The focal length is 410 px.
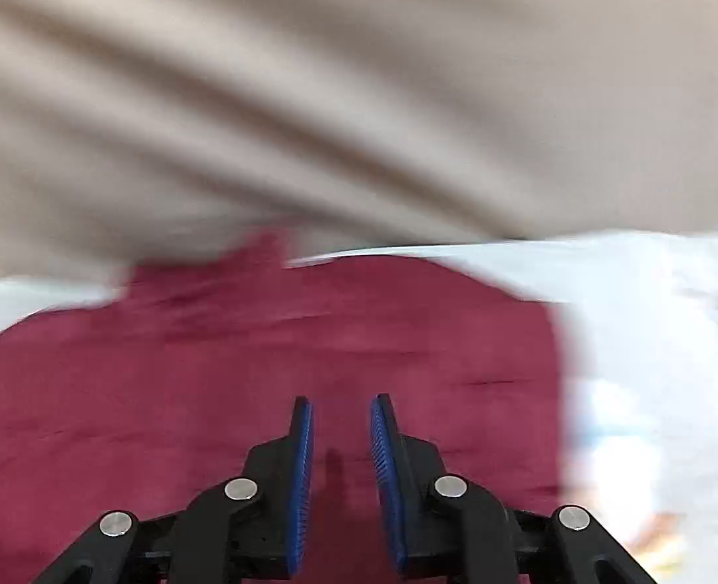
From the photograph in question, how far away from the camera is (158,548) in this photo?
5.9 cm

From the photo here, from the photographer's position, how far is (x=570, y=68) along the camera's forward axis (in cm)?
27.5

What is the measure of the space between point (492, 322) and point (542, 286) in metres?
0.092

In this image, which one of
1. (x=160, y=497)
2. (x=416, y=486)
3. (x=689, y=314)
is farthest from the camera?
(x=689, y=314)

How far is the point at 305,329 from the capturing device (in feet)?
0.922

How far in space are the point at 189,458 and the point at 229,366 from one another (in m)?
0.073

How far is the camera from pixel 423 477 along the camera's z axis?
0.084 metres

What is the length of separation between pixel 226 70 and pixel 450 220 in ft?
0.780

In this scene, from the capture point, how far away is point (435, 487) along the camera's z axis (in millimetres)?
76

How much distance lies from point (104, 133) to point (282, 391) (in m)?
0.267

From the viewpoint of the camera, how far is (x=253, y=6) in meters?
0.233

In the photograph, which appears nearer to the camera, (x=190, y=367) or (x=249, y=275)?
(x=190, y=367)

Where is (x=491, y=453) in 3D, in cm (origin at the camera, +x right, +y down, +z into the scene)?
(7.0, 8.3, 19.5)

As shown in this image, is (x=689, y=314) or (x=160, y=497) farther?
(x=689, y=314)

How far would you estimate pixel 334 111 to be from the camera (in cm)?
29.7

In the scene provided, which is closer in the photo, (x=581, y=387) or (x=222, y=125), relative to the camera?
(x=581, y=387)

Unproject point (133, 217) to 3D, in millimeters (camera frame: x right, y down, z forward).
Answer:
(-221, -76, 357)

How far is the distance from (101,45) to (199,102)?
0.331 ft

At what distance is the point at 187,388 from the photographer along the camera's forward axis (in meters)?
0.270

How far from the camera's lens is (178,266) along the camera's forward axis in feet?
1.309

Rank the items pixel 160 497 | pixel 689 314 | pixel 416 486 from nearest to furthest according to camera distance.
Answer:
pixel 416 486 → pixel 160 497 → pixel 689 314

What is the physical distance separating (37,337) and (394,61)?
0.438 m

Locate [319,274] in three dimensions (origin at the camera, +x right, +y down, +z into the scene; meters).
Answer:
(-0.031, -0.014, 0.319)
